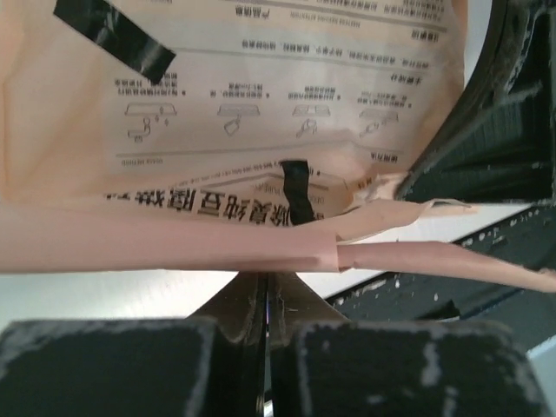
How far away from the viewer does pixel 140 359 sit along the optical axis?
0.032m

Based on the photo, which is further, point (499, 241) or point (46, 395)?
point (499, 241)

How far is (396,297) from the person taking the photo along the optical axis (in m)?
0.271

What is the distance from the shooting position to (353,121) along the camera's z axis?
22.8 cm

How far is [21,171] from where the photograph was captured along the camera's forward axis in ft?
0.525

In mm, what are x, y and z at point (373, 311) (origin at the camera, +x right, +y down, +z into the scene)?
(68, 73, 266)

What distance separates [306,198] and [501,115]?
108 millimetres

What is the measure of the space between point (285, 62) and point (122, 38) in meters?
0.082

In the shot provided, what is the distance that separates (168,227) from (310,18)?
140 mm

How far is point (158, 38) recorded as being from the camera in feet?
0.562

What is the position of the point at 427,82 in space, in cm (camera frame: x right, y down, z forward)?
(9.1, -7.6, 22.7)

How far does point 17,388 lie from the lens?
0.099 feet

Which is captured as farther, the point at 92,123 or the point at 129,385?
the point at 92,123

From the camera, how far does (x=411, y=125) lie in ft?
0.781

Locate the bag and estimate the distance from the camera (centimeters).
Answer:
[249,113], 20.3 centimeters

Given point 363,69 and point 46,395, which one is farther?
point 363,69

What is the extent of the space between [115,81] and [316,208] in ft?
0.421

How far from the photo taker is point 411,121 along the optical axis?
0.236 meters
